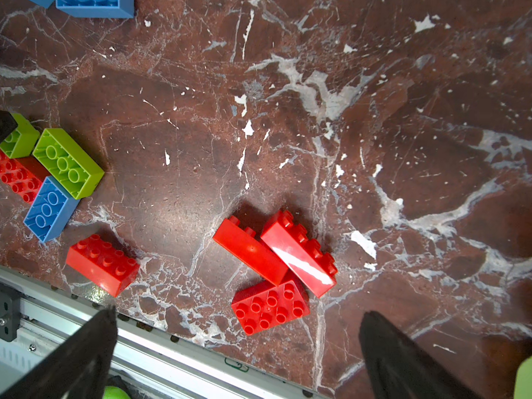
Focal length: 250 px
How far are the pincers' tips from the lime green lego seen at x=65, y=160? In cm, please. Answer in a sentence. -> The lime green lego seen at x=65, y=160 sits 23.4 cm from the gripper's fingertips.
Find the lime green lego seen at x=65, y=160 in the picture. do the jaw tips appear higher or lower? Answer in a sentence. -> The jaw tips are lower in the picture.
